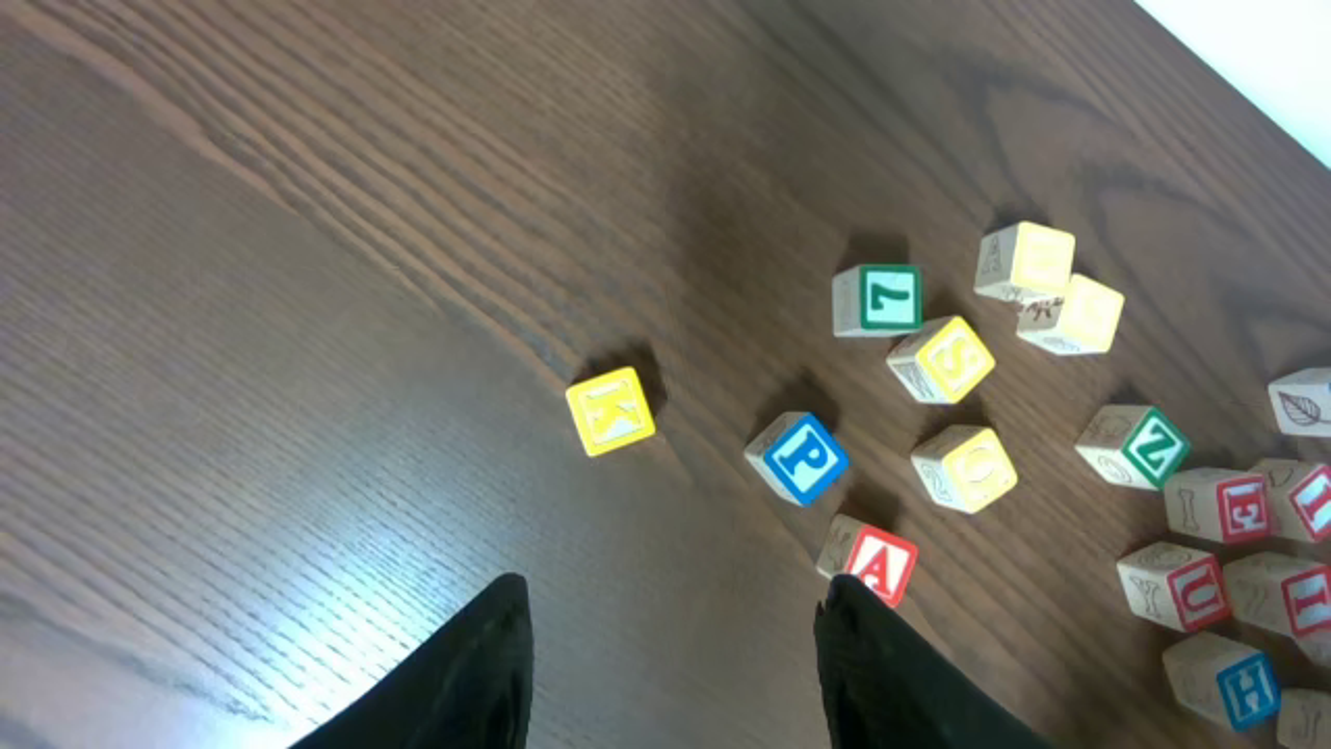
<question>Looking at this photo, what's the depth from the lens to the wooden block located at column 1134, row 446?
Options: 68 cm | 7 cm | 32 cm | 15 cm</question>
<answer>32 cm</answer>
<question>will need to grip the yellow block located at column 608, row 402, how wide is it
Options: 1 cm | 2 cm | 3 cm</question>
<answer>3 cm</answer>
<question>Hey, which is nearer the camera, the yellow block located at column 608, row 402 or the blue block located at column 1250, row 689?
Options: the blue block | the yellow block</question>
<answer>the yellow block</answer>
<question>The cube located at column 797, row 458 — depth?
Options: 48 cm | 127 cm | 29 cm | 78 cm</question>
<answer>29 cm</answer>
